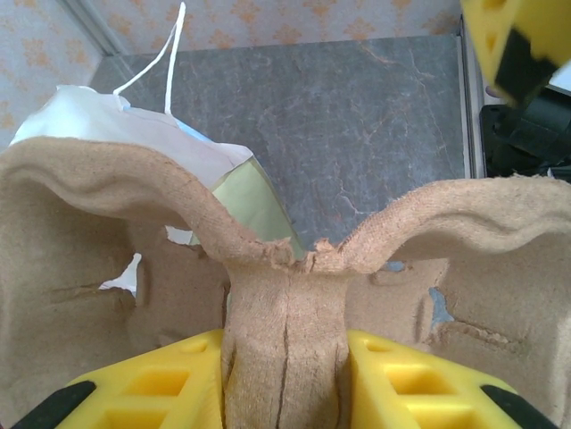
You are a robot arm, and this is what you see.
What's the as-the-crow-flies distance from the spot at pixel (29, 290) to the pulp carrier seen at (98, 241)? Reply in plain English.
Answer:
About 22 mm, straight-line.
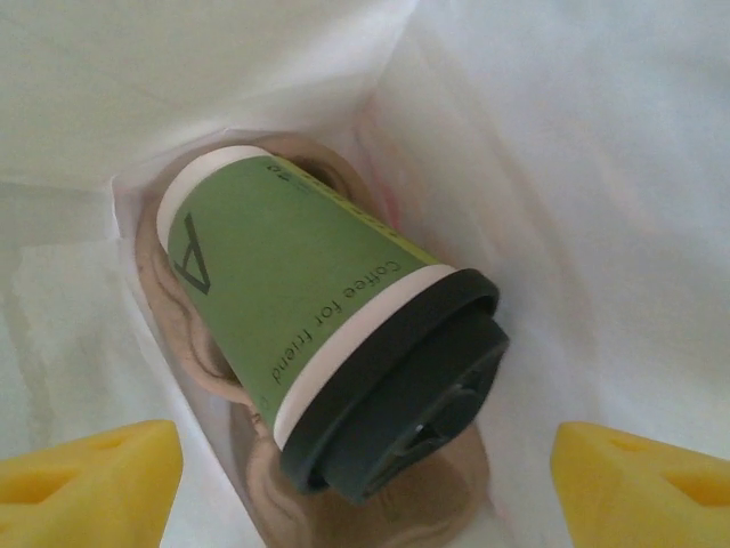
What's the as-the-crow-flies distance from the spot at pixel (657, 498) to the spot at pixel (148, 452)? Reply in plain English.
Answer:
About 82 mm, straight-line.
